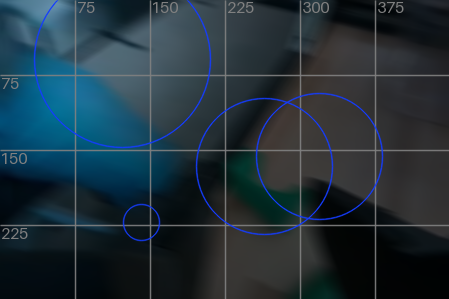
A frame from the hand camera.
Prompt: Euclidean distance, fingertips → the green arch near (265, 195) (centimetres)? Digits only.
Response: 10.9

